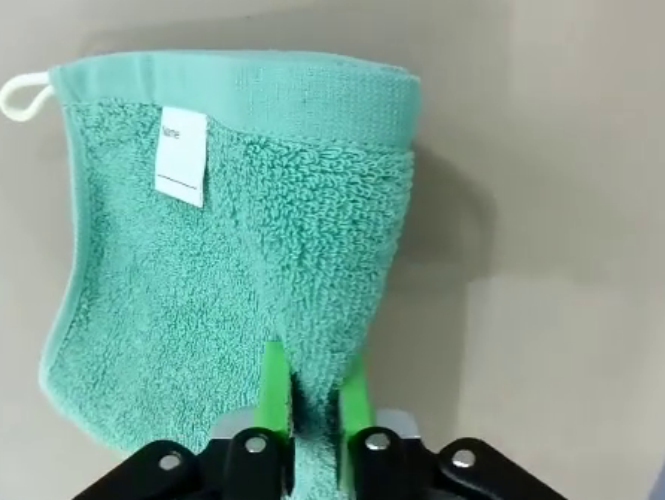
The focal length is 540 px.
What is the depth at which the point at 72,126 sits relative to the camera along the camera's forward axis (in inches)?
7.33

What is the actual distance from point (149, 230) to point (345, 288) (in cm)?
8.4

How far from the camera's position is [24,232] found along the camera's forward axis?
26.8 cm

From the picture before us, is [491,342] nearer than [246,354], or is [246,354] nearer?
[246,354]

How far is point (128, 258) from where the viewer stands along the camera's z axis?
19.2 cm

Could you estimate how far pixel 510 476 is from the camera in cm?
9.2

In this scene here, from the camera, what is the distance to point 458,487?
0.302ft

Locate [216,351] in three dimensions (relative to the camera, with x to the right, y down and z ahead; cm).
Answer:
(-3.8, 3.4, 17.6)

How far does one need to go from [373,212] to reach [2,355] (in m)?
0.30

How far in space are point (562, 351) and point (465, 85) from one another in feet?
0.33

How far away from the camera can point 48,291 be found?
27.3 cm

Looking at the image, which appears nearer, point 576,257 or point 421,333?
point 576,257

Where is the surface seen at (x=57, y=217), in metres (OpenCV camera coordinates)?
(-0.142, -0.016, 0.254)

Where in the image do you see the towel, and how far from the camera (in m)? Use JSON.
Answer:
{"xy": [240, 241], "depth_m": 0.163}

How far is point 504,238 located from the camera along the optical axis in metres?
0.18

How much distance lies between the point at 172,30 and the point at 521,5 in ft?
0.45

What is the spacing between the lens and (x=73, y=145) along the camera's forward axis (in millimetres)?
188

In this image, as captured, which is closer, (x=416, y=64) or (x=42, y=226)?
(x=416, y=64)
